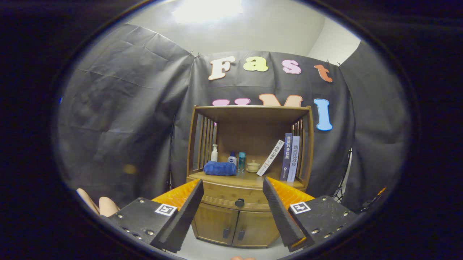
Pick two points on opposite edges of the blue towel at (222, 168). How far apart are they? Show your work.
Physical size ≈ 16.7 cm
Edges: (203, 167), (235, 169)
Size in the image = √((235 - 203)² + (169 - 167)²) = 32 px
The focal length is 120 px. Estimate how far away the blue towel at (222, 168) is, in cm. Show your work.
Distance from the camera = focal length × physical size / size in the image = 120 × 16.7 / 32 = 62.6 cm
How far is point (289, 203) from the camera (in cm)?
7.9
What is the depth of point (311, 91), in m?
0.817
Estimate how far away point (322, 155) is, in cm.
71.5
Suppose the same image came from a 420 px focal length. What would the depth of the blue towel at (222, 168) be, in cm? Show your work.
Distance from the camera = focal length × physical size / size in the image = 420 × 16.7 / 32 = 219.2 cm
